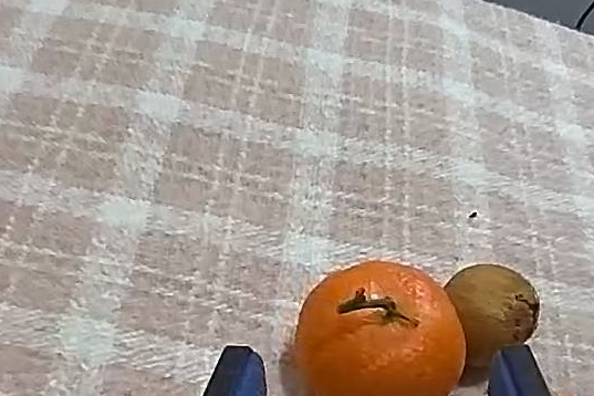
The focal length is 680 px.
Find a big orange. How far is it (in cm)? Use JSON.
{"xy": [378, 351], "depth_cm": 13.4}
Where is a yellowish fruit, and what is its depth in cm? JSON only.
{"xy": [495, 301], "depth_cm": 15.7}
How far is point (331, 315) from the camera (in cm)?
13.7
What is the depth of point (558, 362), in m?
0.180
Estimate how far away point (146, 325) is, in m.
0.145
